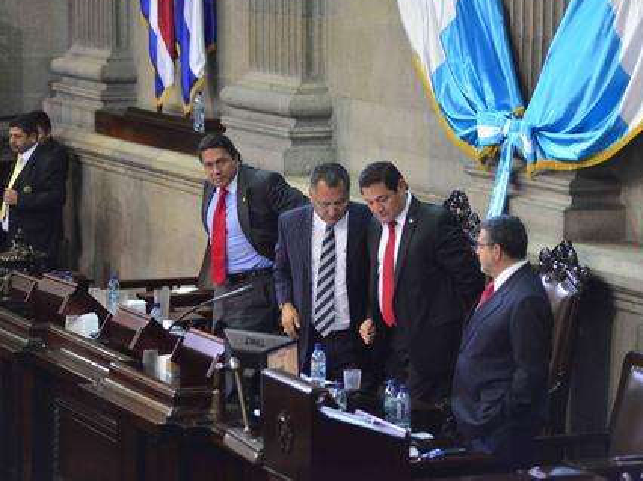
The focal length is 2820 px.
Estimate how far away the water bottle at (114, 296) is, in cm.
1446.4
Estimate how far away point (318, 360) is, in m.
12.680
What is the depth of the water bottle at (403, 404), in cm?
1221.3
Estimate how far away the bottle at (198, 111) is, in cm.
1730.0
